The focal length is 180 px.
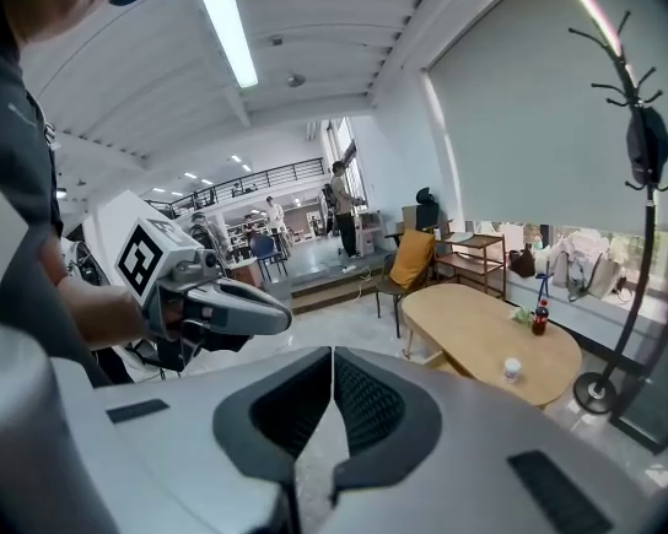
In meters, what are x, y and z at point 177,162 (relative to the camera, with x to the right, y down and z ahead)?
(-2.546, -1.657, 2.211)

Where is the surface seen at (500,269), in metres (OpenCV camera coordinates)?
(1.411, 0.036, 1.261)

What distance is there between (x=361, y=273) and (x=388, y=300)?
682 mm

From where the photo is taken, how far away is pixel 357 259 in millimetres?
3137

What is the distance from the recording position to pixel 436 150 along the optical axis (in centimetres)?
161.3

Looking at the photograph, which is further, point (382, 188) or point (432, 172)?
point (382, 188)

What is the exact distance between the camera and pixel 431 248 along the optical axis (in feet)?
4.53

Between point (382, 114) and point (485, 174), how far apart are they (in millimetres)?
1835

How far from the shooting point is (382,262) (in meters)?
2.88

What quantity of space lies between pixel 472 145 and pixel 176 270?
2.26 metres

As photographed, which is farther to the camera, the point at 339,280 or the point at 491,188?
the point at 339,280

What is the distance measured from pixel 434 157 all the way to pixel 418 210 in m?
0.65

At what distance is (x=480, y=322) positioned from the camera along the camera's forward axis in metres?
0.75

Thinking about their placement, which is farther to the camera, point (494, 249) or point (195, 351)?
point (494, 249)

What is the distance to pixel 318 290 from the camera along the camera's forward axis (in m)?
2.57

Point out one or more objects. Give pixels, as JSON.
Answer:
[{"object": "cup", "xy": [512, 371]}]

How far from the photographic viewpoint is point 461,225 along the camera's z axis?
1843mm

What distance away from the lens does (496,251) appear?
139.4 centimetres
